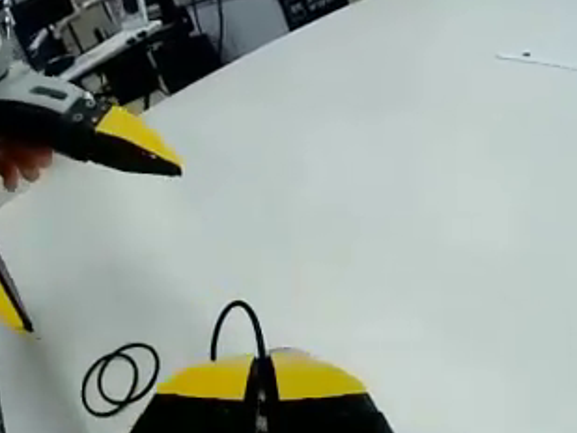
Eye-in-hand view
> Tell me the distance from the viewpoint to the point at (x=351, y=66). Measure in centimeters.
48.0 centimeters from the camera.
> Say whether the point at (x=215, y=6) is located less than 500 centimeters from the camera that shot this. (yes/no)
Yes
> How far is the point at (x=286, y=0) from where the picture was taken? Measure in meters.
About 1.879 meters from the camera.
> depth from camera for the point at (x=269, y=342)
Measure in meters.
Looks like 0.204 meters.
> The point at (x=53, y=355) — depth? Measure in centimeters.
23.0 centimeters.
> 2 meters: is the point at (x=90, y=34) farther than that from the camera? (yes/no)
Yes
